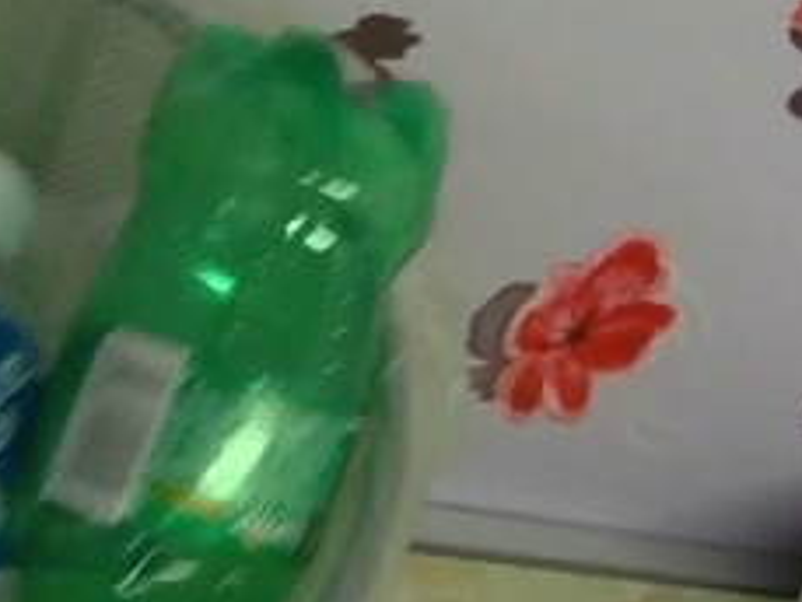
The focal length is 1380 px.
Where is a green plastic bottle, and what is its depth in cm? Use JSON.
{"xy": [211, 390], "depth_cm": 24.9}
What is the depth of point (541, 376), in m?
0.610
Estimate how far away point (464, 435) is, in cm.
62.9
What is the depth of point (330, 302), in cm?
26.3
